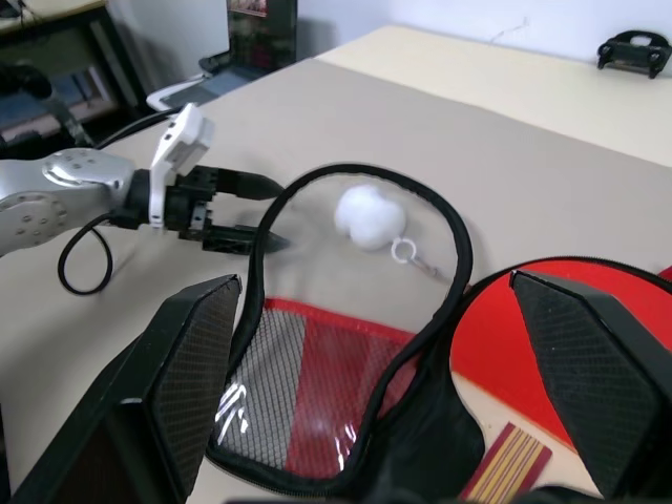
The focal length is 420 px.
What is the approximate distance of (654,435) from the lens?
59mm

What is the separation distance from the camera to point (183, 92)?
110.2 cm

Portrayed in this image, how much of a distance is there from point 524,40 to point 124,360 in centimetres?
80.6

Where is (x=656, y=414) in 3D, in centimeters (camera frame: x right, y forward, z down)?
(4.7, 5.9, 2.3)

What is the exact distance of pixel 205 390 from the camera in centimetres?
8.0

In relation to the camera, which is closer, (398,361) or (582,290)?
(582,290)

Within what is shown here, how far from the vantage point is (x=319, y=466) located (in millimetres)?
243

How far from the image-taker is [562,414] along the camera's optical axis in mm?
83

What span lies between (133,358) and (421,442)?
0.733ft

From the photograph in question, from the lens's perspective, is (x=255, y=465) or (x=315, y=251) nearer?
(x=255, y=465)

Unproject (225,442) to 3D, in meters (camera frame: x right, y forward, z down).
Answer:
(-0.067, 0.262, 0.121)

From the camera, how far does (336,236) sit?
1.281 feet

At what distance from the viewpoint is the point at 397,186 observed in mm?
428

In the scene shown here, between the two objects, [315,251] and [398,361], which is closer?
[398,361]

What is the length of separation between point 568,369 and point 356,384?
0.686ft

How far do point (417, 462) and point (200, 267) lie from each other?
247 millimetres

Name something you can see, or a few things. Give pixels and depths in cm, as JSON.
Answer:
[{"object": "white pompom", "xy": [370, 217], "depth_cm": 36.5}]

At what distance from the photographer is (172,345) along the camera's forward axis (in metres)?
0.07
